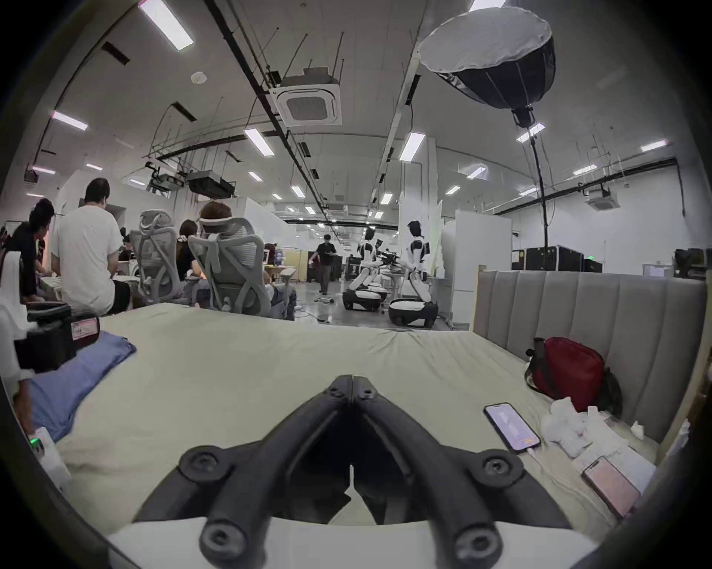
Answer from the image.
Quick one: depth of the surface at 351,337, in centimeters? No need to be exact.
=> Depth: 89 cm.
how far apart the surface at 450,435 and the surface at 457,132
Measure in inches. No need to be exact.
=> Close to 264 in.
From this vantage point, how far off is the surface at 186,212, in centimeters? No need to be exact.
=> Depth: 544 cm.
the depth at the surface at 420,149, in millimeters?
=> About 5399 mm from the camera.
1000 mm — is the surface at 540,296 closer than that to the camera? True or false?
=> true
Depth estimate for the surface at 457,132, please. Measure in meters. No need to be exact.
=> Approximately 4.46 m.
